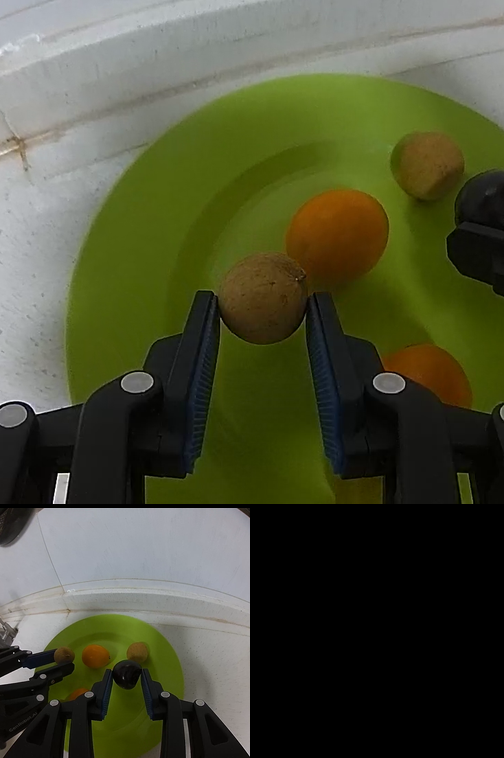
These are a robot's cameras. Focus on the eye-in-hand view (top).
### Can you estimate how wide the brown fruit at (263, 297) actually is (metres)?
0.024m

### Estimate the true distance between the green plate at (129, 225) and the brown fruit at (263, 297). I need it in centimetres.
6.2cm

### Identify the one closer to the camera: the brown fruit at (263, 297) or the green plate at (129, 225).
the brown fruit

